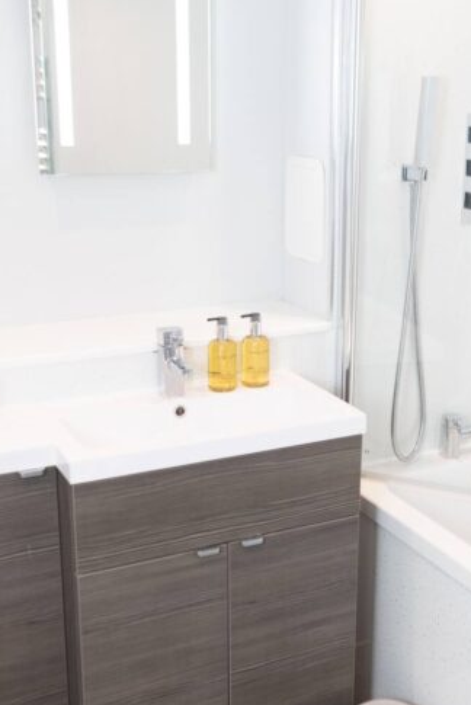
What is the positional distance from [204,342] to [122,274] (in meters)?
0.29

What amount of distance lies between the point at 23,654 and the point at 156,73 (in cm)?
133

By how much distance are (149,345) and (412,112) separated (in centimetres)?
84

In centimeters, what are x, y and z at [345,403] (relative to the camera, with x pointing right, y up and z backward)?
(26, -12, -248)

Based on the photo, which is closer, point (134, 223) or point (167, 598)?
point (167, 598)

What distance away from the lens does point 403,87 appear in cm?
254

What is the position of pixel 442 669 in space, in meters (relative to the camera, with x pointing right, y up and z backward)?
(0.47, -0.72, -2.37)

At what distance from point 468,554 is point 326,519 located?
324 millimetres

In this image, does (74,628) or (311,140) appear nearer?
(74,628)

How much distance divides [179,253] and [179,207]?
12 centimetres

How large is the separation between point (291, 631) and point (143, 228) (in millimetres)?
1030

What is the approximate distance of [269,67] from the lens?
8.84 ft

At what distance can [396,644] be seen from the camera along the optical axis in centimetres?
255

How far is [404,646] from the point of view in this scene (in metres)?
2.52

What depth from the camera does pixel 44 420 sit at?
2.29m

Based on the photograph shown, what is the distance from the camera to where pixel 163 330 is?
2.44 meters

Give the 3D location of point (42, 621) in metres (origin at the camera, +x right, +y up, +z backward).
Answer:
(-0.39, -0.55, -2.22)

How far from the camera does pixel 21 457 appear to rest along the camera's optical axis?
6.90 feet

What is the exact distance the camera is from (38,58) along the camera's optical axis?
2.41 metres

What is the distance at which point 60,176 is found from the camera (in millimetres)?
2535
